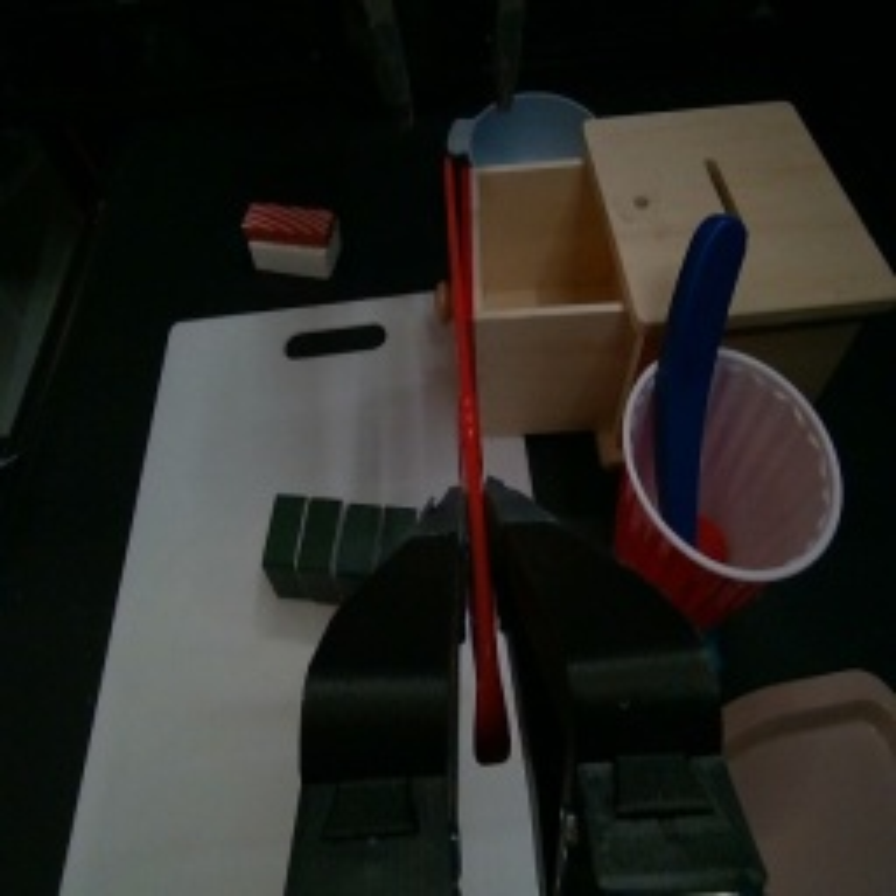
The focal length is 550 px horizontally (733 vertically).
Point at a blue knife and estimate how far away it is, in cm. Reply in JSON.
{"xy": [708, 278], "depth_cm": 23.9}
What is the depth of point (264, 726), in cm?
31.0
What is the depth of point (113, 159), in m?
0.564
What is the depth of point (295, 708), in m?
0.314
